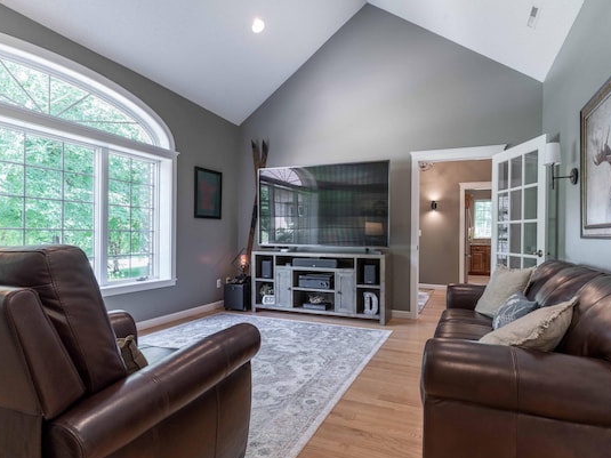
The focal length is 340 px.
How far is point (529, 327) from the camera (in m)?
1.34
